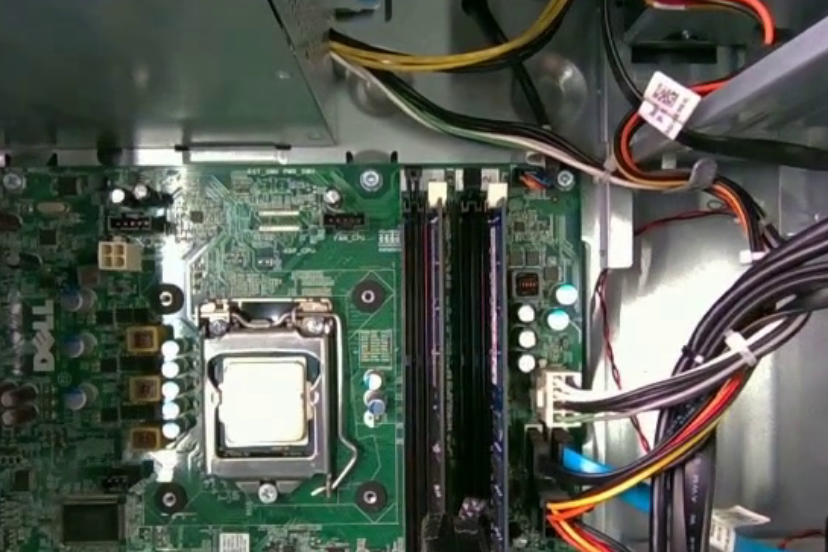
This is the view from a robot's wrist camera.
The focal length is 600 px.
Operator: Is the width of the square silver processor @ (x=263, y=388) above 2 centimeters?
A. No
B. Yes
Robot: B.
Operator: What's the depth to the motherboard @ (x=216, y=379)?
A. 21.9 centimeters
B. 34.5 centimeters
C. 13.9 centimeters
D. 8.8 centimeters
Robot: A.
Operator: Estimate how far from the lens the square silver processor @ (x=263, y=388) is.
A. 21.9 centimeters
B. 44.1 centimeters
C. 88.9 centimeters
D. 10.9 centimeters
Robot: A.
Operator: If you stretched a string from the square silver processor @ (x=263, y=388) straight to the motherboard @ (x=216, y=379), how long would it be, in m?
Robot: 0.018 meters.
